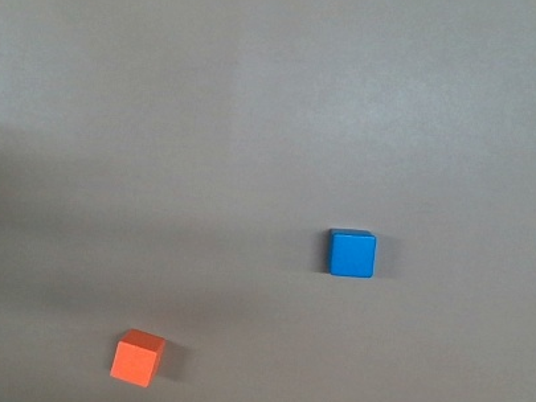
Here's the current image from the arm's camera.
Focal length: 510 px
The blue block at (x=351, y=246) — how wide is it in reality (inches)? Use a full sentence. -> A gripper closing on the blue block at (x=351, y=246) needs an opening of about 2.0in.
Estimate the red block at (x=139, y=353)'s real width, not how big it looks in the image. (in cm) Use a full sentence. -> To grasp the red block at (x=139, y=353), the gripper must open about 5.4cm.
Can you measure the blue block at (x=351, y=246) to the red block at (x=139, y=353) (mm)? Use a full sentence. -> The distance from the blue block at (x=351, y=246) to the red block at (x=139, y=353) is 289mm.
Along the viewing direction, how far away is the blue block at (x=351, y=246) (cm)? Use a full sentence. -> Along the camera's viewing axis, the blue block at (x=351, y=246) is 59.1cm out.
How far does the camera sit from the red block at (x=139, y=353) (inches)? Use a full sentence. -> From the viewpoint of this photo, the red block at (x=139, y=353) is 24.9in away.
